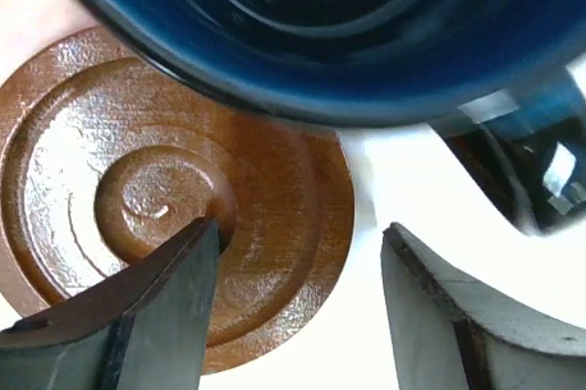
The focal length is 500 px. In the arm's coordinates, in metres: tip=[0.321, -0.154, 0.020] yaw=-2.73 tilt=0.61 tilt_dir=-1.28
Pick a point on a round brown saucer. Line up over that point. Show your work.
Round brown saucer: pixel (99, 156)
Going straight down, the gripper lands at: (297, 235)
Gap right in the picture ≈ -0.056 m
Gap up in the picture ≈ 0.025 m
Picture right, in the arm's axes = (cos(yaw), sin(yaw)) = (cos(-2.73), sin(-2.73)) = (-0.916, -0.400)
Picture up, in the arm's axes = (-sin(yaw), cos(yaw)) = (0.400, -0.916)
Move = gap right × picture right + gap up × picture up = -0.056 × (-0.916, -0.400) + 0.025 × (0.400, -0.916) = (0.061, -0.001) m
Goal = tip + move = (0.321, -0.154) + (0.061, -0.001) = (0.382, -0.155) m
Distance to move = √(0.061² + (-0.001)²) = 0.061 m
Lined up before moving (within 0.02 m)? 0.061 ≥ 0.02, so no
